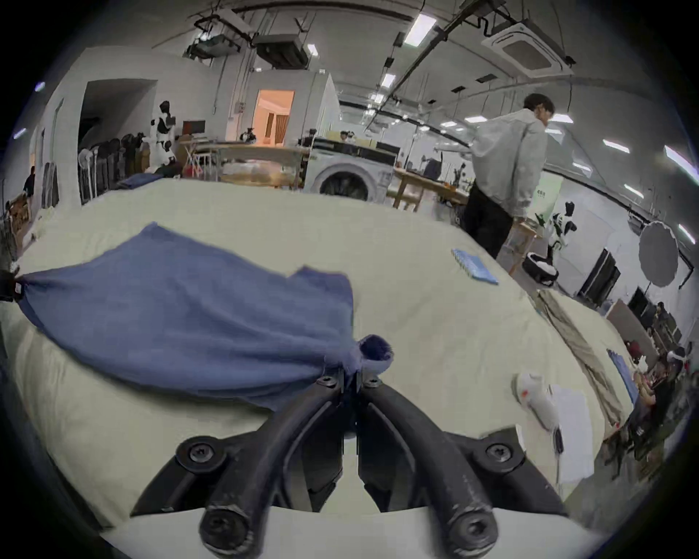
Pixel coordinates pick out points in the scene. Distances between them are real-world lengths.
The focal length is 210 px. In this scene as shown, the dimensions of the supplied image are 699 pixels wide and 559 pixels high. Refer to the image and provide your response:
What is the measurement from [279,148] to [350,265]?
51.53 inches

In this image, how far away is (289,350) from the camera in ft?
0.63

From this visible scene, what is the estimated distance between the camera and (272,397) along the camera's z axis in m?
0.15

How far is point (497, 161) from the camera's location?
850mm

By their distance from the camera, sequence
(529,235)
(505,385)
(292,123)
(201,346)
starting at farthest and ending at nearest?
(292,123)
(529,235)
(505,385)
(201,346)

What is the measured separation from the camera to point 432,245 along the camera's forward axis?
681 millimetres

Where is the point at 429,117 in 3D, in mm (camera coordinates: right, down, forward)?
(3041, -6186, 5904)

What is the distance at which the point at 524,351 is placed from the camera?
0.34 meters

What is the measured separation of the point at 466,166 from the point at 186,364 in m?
7.52

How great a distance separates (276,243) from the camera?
1.493 ft

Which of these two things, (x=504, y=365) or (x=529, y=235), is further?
(x=529, y=235)

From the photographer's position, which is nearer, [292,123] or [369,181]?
[369,181]

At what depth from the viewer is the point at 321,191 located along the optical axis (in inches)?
55.80

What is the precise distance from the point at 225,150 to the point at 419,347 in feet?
5.91

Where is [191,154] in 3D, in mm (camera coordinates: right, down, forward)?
(-3298, -2601, 2955)

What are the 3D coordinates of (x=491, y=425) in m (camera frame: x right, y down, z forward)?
(0.202, 0.207, 0.199)

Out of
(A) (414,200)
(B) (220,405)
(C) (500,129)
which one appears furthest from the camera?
(A) (414,200)

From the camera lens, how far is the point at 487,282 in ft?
1.85

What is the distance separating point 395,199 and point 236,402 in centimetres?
158.9

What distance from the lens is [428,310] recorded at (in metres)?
0.38

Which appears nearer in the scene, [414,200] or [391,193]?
[391,193]

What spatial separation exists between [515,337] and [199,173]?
16.612 feet
